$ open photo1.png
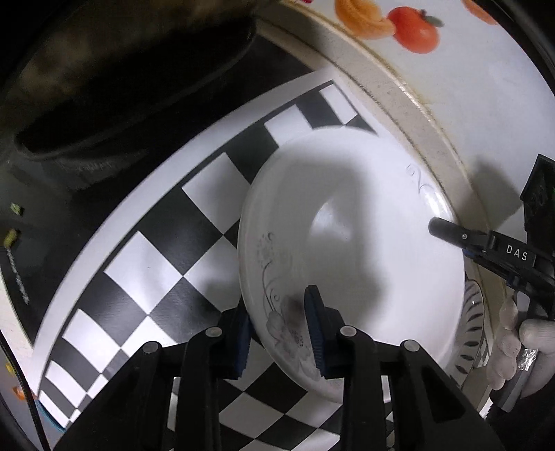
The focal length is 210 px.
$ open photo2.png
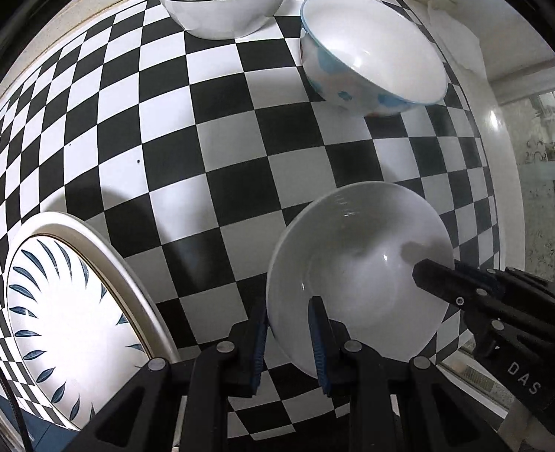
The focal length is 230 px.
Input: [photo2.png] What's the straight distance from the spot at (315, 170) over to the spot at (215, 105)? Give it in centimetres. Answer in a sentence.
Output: The direct distance between the spot at (315, 170) and the spot at (215, 105) works out to 9cm.
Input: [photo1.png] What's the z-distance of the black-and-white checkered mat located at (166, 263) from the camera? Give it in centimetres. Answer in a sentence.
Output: The black-and-white checkered mat located at (166, 263) lies at roughly 12cm from the camera.
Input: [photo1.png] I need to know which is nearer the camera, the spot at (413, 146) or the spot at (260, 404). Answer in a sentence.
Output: Comparing the spot at (413, 146) with the spot at (260, 404), the nearer to the camera is the spot at (260, 404).
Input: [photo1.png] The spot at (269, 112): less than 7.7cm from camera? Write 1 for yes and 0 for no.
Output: 0
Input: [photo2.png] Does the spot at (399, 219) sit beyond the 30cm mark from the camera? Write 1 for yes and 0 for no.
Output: 0
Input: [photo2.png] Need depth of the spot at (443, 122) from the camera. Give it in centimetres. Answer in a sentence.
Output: Relative to the camera, the spot at (443, 122) sits at a depth of 18cm.
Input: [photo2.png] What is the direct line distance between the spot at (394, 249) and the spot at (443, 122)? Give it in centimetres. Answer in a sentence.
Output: The straight-line distance between the spot at (394, 249) and the spot at (443, 122) is 17cm.
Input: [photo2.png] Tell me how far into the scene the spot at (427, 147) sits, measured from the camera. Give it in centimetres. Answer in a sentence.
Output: The estimated depth of the spot at (427, 147) from the camera is 18cm.
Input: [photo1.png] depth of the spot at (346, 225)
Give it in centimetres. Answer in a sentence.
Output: In camera coordinates, the spot at (346, 225) has a depth of 16cm.
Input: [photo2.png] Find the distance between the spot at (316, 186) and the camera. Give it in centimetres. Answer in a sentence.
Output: Looking through the camera, the spot at (316, 186) is about 16cm away.
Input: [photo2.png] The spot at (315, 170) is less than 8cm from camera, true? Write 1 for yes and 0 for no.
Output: 0
